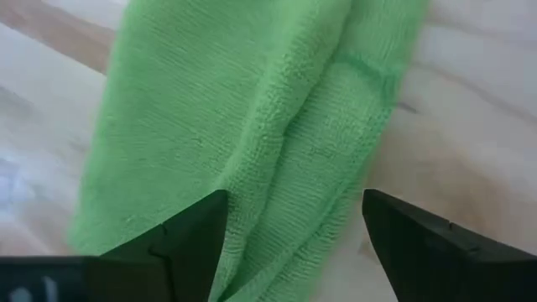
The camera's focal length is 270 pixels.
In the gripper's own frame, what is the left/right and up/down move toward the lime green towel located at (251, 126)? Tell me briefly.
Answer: You'd go 1.8 cm left and 2.6 cm up.
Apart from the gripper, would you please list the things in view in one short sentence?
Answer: A green cloth is lying on a pale, wood-grained surface.
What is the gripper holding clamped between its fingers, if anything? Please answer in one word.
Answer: Nothing
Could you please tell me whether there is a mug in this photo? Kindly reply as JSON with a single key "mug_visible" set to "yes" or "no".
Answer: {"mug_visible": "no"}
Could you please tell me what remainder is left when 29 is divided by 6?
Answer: A remainder of 5
